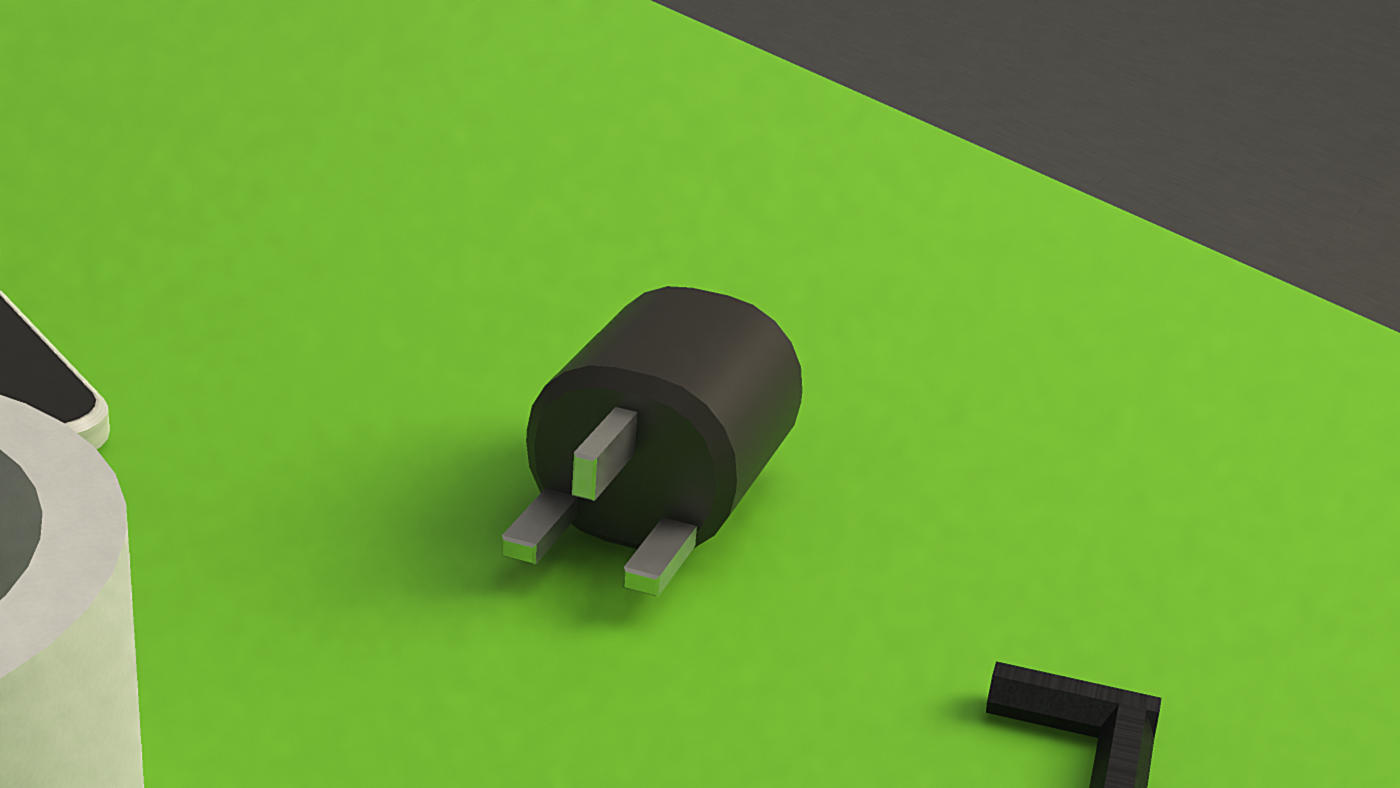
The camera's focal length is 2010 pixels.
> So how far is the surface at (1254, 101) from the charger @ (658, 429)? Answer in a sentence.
It's about 3203 millimetres.
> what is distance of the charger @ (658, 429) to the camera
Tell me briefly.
Around 339 millimetres.
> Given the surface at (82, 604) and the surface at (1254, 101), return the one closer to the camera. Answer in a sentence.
The nearer one is the surface at (82, 604).
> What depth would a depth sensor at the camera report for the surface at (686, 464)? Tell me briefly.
Looks like 340 millimetres.
